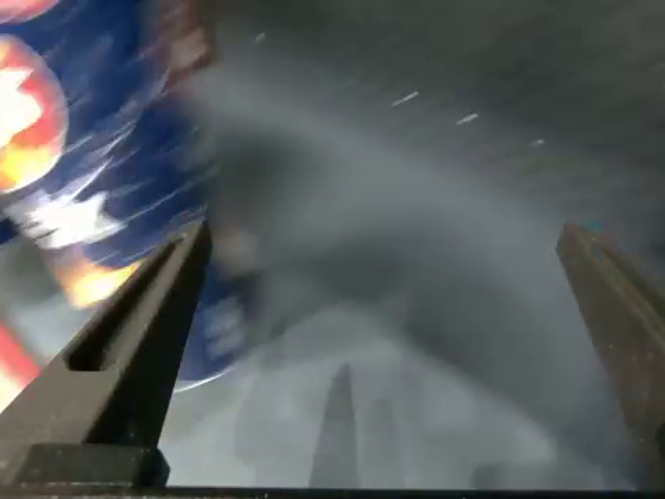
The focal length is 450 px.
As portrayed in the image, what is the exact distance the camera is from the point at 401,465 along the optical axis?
221mm

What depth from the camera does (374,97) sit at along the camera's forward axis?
38.9 cm

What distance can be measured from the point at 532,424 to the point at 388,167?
0.731 feet

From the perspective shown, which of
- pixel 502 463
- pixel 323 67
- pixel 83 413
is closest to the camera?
pixel 83 413

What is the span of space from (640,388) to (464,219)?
0.852ft

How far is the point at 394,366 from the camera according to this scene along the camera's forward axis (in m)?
0.26

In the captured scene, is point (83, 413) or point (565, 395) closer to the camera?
point (83, 413)

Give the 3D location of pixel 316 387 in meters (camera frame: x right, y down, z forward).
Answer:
(-0.008, 0.077, 0.252)

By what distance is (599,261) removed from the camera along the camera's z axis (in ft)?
0.33

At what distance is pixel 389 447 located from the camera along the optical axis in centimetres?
22.8

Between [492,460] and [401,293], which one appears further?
[401,293]

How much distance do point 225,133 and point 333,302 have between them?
0.706 feet

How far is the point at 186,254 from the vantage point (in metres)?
0.10

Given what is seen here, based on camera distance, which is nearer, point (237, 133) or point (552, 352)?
point (552, 352)

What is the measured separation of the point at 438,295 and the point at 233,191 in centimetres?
18.4

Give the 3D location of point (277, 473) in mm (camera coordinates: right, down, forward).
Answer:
(-26, 109, 222)

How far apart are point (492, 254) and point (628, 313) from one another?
23.2cm

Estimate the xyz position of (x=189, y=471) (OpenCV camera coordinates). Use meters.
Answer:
(-0.070, 0.110, 0.227)

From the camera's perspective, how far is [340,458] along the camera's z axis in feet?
0.74

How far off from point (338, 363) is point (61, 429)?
8.04 inches

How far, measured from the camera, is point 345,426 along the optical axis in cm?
23.6

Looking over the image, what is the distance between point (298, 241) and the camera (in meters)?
0.33

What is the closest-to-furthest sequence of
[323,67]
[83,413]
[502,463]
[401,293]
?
[83,413] < [502,463] < [401,293] < [323,67]
